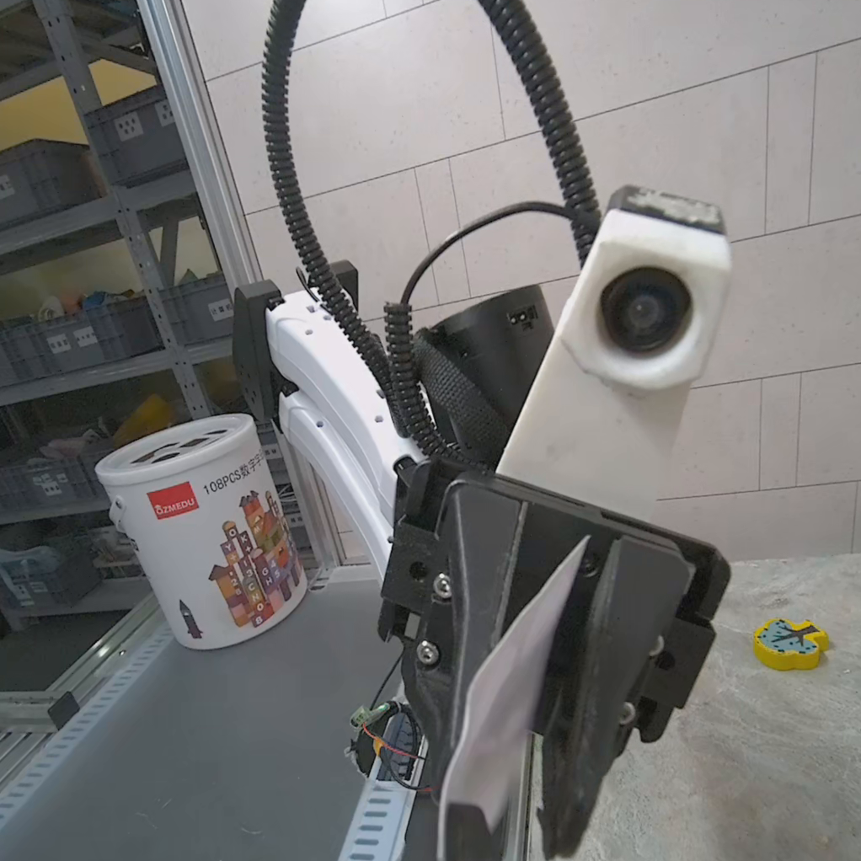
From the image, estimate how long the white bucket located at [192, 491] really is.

264 millimetres

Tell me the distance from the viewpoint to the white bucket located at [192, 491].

618 millimetres

